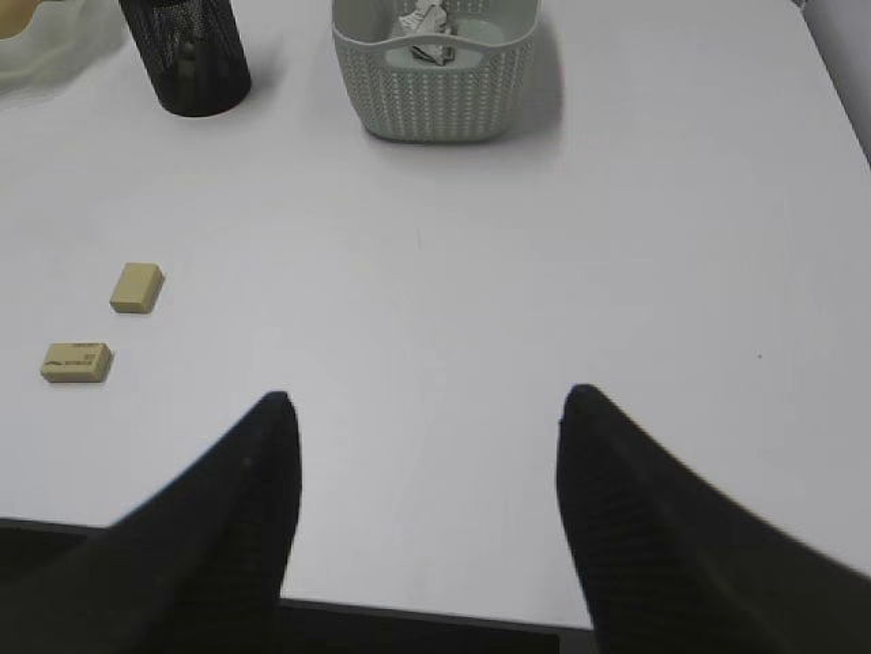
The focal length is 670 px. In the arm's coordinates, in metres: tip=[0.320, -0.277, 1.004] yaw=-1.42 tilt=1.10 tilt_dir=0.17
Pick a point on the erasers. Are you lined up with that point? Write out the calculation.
Erasers: at (76, 363)
Where the gripper would land if lowered straight down: below the picture
Error right in the picture ≈ -0.209 m
Error up in the picture ≈ 0.163 m
Picture right, in the arm's axes = (cos(yaw), sin(yaw)) = (cos(-1.42), sin(-1.42)) = (0.150, -0.989)
Picture up, in the arm's axes = (-sin(yaw), cos(yaw)) = (0.989, 0.150)
Move = error right × picture right + error up × picture up = -0.209 × (0.150, -0.989) + 0.163 × (0.989, 0.150) = (0.130, 0.231) m
Target = tip + move = (0.320, -0.277) + (0.130, 0.231) = (0.450, -0.046) m
Length of the move = √(0.130² + 0.231²) = 0.265 m
Lined up (within 0.02 m)? 0.265 ≥ 0.02, so no
